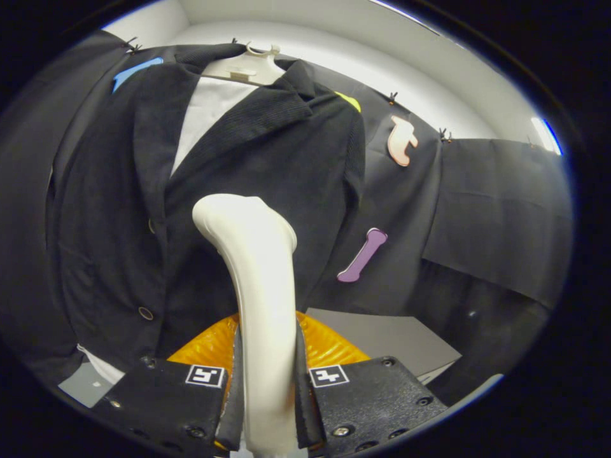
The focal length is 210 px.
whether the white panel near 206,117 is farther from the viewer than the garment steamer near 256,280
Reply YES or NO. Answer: YES.
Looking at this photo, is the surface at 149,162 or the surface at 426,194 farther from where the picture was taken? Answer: The surface at 426,194.
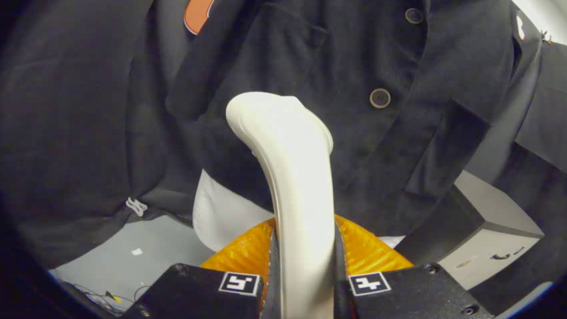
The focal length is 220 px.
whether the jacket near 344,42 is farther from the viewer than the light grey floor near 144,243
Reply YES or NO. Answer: NO.
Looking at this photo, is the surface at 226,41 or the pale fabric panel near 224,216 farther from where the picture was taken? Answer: The pale fabric panel near 224,216.
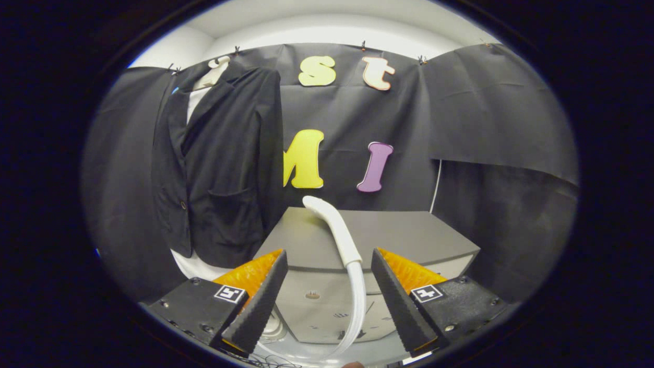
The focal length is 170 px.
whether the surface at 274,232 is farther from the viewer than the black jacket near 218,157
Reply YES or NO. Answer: YES.
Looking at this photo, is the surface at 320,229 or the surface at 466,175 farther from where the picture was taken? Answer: The surface at 466,175.
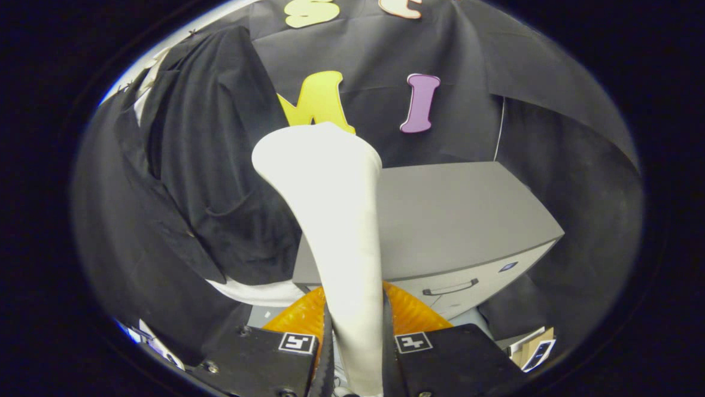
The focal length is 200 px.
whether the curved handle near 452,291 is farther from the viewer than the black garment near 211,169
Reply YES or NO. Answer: YES.
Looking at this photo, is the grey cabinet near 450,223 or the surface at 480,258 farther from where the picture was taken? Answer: The grey cabinet near 450,223.
